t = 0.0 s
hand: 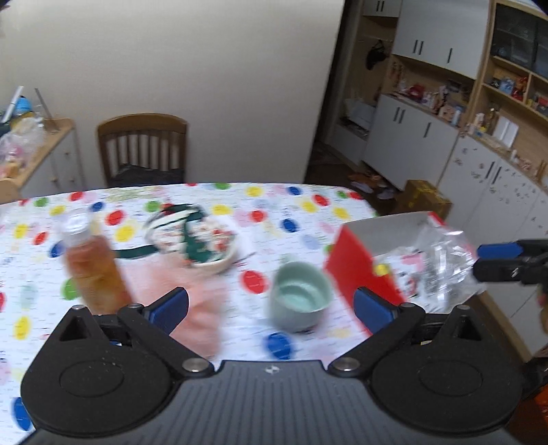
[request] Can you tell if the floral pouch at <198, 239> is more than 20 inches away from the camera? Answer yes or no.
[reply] No.
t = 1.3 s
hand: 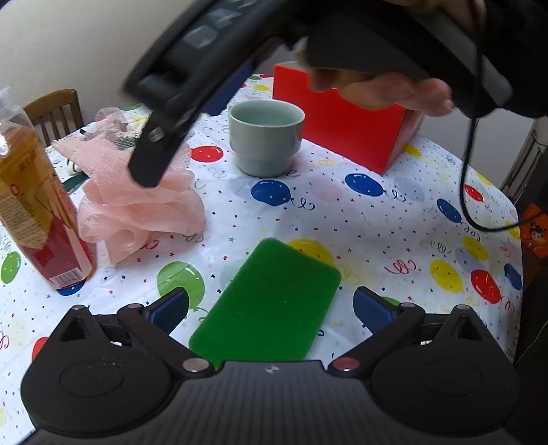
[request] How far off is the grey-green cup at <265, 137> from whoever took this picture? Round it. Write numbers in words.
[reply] Ten inches.
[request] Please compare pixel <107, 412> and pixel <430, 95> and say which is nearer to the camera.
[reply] Pixel <107, 412>.
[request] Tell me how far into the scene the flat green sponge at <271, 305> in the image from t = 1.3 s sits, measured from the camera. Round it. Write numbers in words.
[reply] Six inches.
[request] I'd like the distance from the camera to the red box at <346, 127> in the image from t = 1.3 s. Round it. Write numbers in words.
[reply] Thirteen inches.
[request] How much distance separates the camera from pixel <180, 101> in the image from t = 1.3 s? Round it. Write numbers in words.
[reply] Three inches.
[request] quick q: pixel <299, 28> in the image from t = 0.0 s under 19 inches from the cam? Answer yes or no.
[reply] No.
